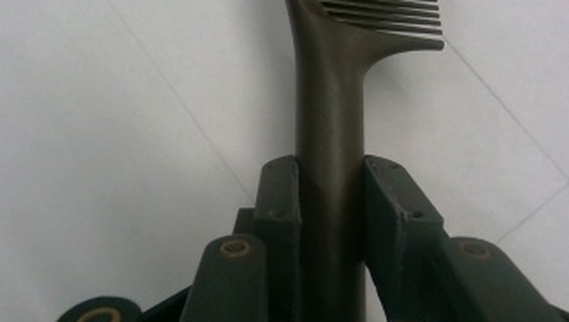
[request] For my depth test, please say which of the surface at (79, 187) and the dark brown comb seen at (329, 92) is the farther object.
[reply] surface at (79, 187)
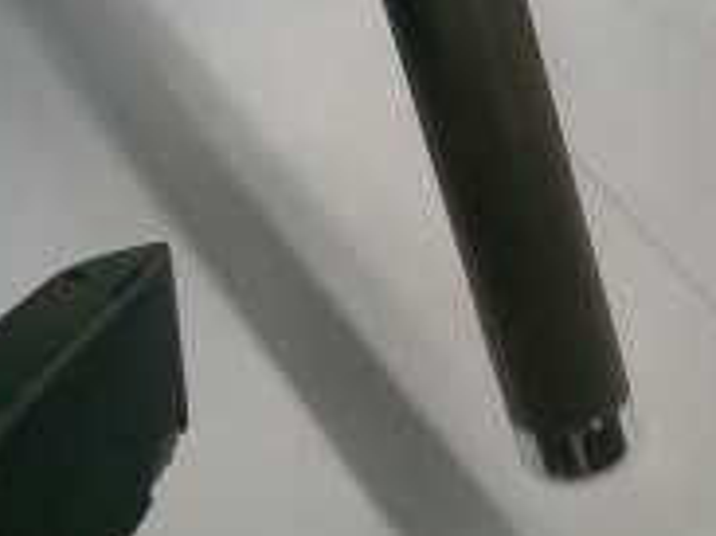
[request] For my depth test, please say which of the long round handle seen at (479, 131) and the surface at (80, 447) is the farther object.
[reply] long round handle seen at (479, 131)
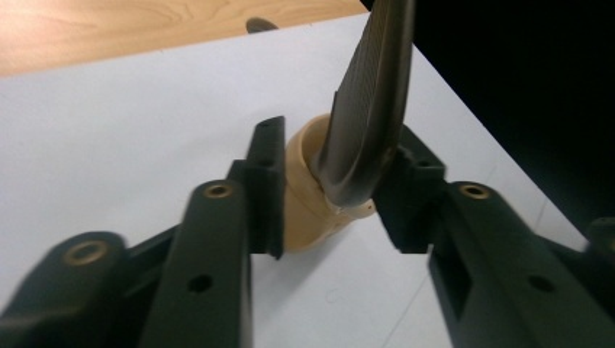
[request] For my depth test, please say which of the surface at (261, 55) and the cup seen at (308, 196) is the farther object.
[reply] surface at (261, 55)
